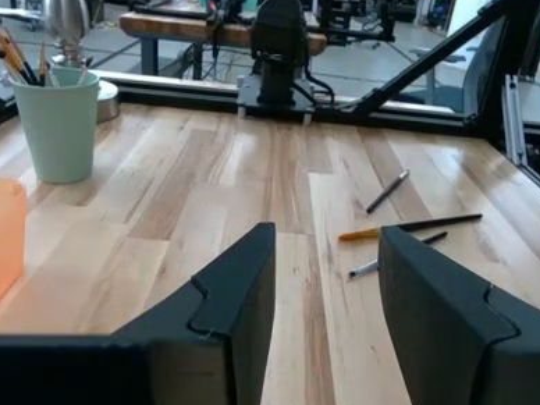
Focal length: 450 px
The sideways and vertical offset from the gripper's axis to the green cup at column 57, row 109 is 23.8 centimeters left and 3.1 centimeters down.
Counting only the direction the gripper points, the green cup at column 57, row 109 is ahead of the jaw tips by 33.4 centimeters.
